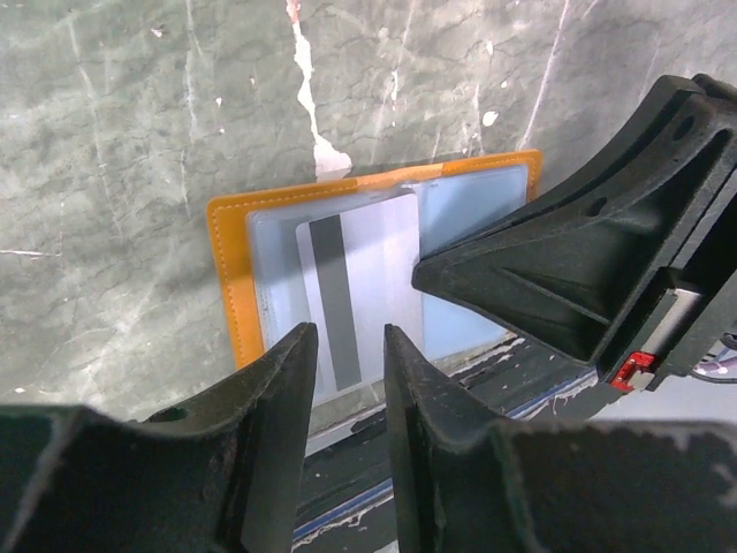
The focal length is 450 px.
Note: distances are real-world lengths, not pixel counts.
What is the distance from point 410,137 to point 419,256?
0.05 meters

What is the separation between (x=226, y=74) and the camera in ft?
0.48

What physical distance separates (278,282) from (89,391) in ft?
0.27

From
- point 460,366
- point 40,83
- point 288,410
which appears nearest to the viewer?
point 288,410

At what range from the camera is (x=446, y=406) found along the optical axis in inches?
3.20

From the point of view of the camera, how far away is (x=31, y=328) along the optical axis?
0.491 feet

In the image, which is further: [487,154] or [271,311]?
[487,154]

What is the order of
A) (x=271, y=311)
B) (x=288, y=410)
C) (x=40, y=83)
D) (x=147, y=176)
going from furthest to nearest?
(x=271, y=311) → (x=147, y=176) → (x=40, y=83) → (x=288, y=410)

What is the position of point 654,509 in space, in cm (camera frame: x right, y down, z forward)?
(1.9, 1.5, 3.0)

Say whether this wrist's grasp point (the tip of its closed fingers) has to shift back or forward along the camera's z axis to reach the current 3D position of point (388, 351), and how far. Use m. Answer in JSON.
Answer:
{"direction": "back", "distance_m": 0.030}

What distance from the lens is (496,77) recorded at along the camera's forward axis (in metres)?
0.20

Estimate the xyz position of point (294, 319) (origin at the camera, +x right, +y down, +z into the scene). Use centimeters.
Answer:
(-3.0, 1.6, 18.4)

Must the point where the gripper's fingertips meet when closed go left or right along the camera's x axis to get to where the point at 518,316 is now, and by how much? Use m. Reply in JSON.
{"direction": "right", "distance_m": 0.063}

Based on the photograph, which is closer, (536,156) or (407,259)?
(407,259)

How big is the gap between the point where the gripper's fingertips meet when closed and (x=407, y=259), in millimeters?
57

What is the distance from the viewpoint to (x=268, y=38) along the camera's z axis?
14.9 cm

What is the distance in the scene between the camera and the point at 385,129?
182mm

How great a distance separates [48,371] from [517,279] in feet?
0.58

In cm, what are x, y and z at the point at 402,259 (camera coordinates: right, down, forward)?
(1.5, -0.9, 19.6)

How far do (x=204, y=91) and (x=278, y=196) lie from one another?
43mm

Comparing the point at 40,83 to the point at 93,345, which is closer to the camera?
the point at 40,83

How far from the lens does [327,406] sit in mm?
227

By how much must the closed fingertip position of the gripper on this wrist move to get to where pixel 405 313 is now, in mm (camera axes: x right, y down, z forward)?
(17, -3, 61)

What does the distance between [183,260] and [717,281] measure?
18.1 cm

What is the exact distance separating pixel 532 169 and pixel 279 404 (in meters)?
0.19

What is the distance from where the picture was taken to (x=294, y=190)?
17.2cm

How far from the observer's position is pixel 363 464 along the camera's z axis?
256mm
